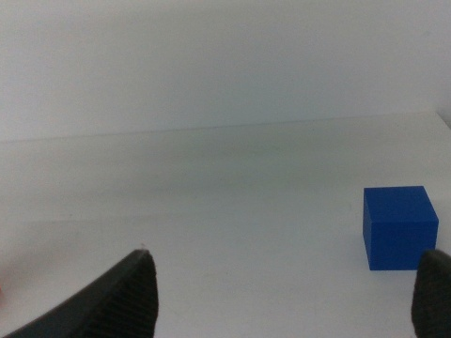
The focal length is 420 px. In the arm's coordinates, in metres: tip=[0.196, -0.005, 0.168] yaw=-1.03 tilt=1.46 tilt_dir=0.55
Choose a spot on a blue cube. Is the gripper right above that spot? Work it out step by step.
Blue cube: at (399, 226)
Spot straight below the gripper: below the image
Error right in the image: about 0.089 m
Error up in the image: about 0.182 m
Image right, in the arm's axes = (cos(yaw), sin(yaw)) = (cos(-1.03), sin(-1.03)) = (0.515, -0.857)
Image up, in the arm's axes = (-sin(yaw), cos(yaw)) = (0.857, 0.515)
Move = error right * image right + error up * image up = 0.089 * (0.515, -0.857) + 0.182 * (0.857, 0.515) = (0.202, 0.017) m
Goal = tip + move = (0.196, -0.005) + (0.202, 0.017) = (0.398, 0.012) m
Length of the move = sqrt(0.202^2 + 0.017^2) = 0.203 m
Lined up (within 0.02 m)? 0.203 >= 0.02, so no
